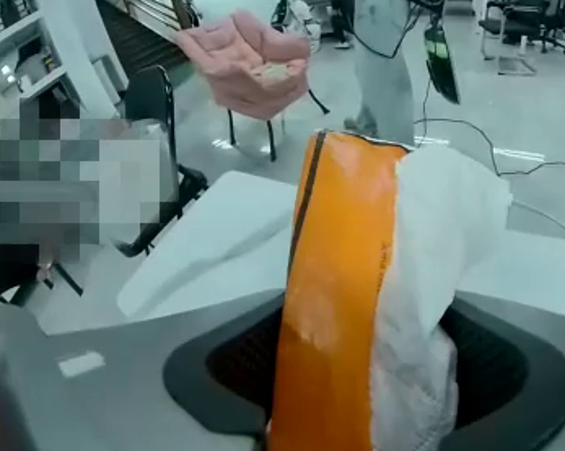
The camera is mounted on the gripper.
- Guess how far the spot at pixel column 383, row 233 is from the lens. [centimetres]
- 8cm
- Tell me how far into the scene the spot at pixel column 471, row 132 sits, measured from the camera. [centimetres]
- 107cm
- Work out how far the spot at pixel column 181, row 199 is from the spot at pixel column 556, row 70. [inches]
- 125in
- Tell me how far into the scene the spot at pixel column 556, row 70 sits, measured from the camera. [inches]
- 42in
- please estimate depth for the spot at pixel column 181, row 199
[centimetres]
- 88cm
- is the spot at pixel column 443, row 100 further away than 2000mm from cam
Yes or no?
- no
